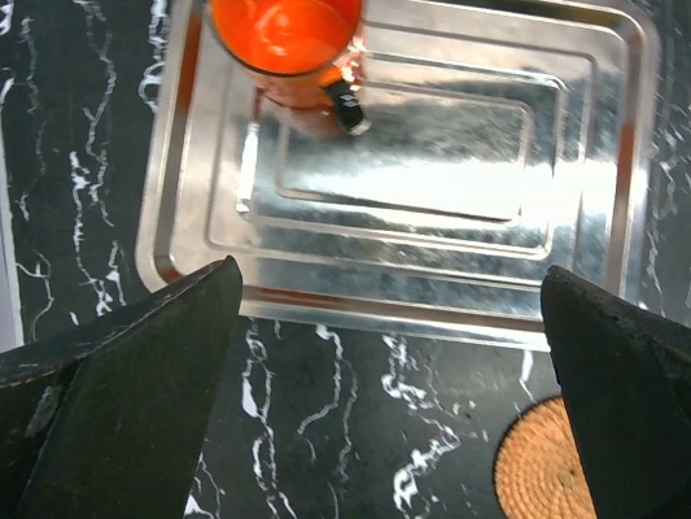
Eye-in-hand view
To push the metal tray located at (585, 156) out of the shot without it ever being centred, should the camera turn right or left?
left
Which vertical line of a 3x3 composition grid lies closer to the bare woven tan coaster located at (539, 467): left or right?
right
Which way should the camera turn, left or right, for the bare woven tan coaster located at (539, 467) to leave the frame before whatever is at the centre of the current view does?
left
